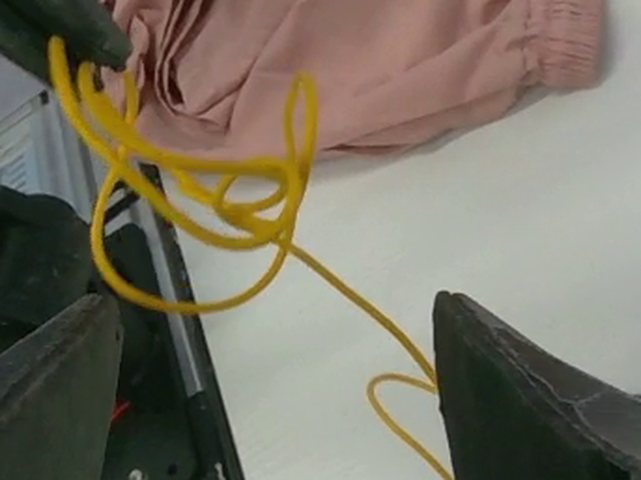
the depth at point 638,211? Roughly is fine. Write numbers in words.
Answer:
Forty-two centimetres.
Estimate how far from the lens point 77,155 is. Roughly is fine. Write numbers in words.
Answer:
Sixty-four centimetres.
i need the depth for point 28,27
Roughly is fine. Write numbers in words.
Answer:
Eleven centimetres.
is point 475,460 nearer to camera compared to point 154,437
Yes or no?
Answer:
Yes.
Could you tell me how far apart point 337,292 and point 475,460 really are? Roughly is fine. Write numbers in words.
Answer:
Thirty-six centimetres.
